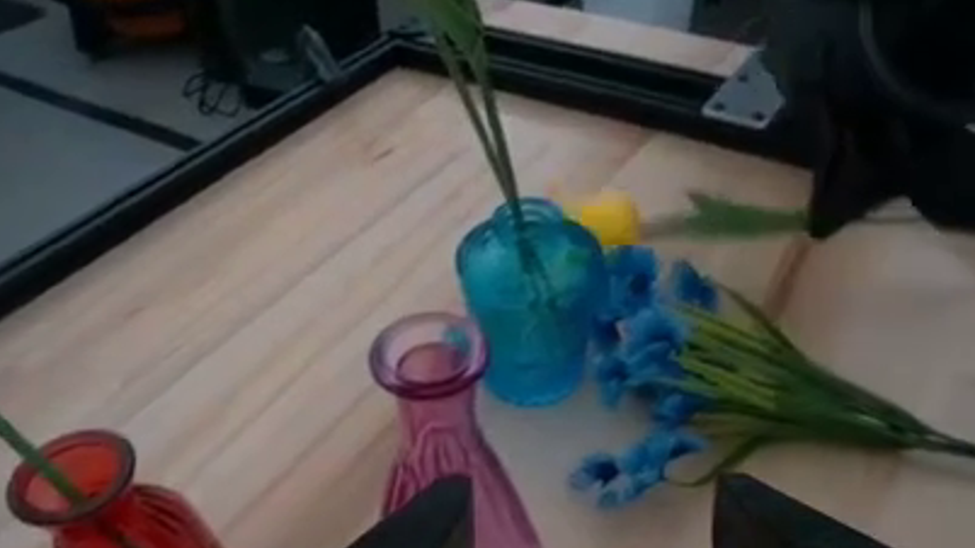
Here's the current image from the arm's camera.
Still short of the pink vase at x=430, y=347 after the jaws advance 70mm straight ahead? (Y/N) Y
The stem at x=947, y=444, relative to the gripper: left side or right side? Right, I think.
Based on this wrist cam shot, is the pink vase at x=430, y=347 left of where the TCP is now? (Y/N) Y
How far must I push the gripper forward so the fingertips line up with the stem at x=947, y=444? Roughly 9.8in.
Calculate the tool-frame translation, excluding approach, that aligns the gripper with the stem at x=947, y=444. Go 7.5in right and 4.1in down.
